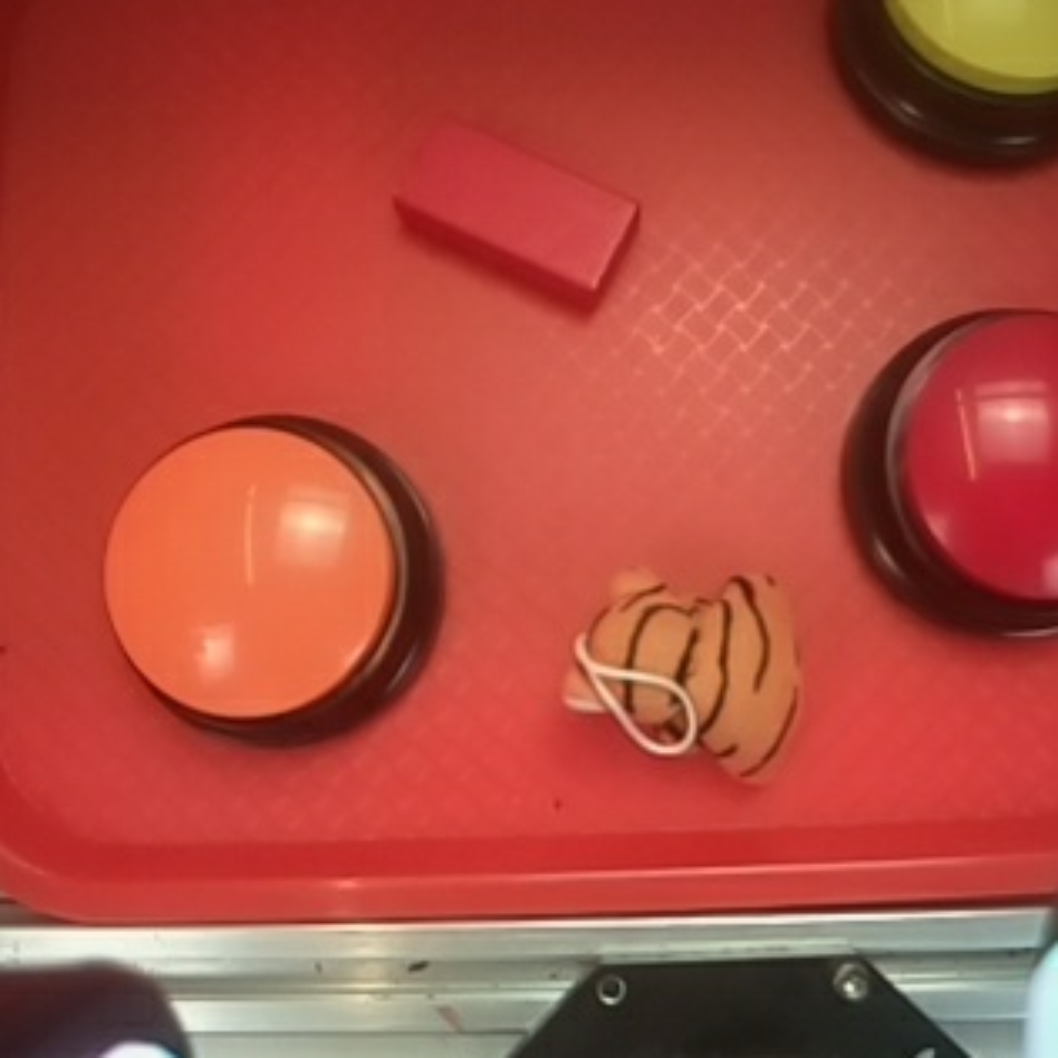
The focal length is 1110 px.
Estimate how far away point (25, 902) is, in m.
0.29
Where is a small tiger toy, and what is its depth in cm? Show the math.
Location: (688, 667)
Edge pixels: (666, 750), (714, 586)
Span in pixels = √((714 - 666)² + (750 - 586)²) = 171 px
Physical span ≈ 4.2 cm
Depth = focal length · physical span / span in pixels = 1110 · 4.2 / 171 = 27.3 cm
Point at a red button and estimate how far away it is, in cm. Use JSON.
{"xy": [1016, 470], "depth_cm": 26.7}
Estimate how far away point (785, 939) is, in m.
0.29
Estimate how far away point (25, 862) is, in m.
0.28
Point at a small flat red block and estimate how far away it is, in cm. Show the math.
Location: (517, 205)
Edge pixels: (408, 168), (613, 259)
Span in pixels = √((613 - 408)² + (259 - 168)²) = 224 px
Physical span ≈ 6.1 cm
Depth = focal length · physical span / span in pixels = 1110 · 6.1 / 224 = 30.2 cm
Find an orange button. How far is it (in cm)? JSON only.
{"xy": [262, 577], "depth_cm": 26.5}
